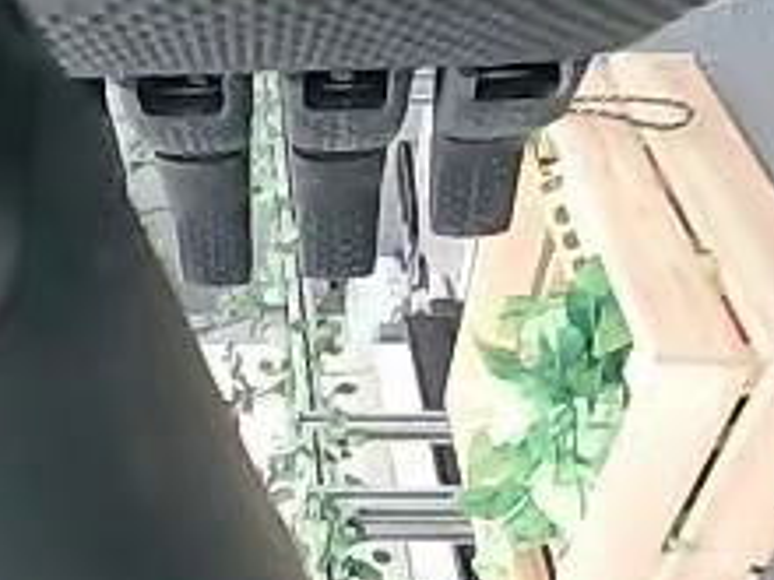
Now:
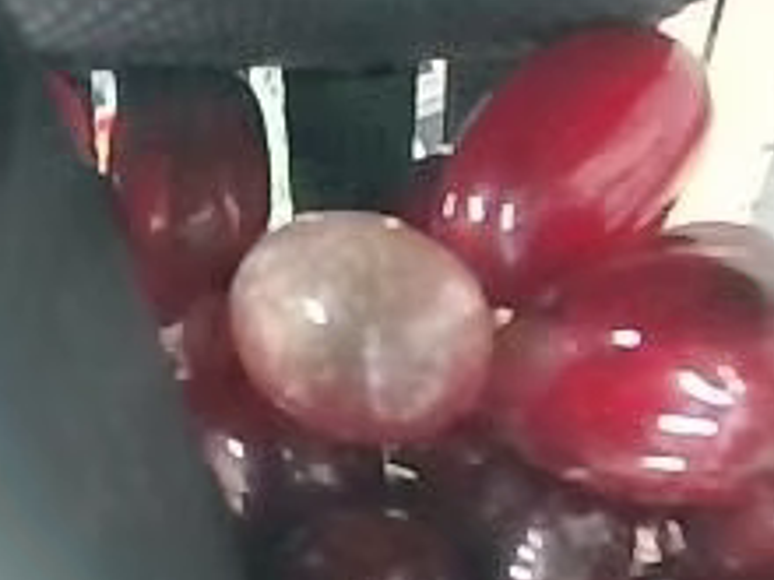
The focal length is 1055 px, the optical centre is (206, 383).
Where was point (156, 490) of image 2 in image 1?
moved
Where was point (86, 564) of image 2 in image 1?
moved
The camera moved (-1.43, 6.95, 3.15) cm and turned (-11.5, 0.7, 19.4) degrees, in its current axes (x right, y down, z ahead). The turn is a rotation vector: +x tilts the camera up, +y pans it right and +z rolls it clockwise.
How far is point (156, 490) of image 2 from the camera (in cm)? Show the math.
Match in image 1: it moved, so can't triangulate
Depth: about 7.0 cm
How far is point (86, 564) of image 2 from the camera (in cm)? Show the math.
Match in image 1: it moved, so can't triangulate
Depth: about 6.5 cm
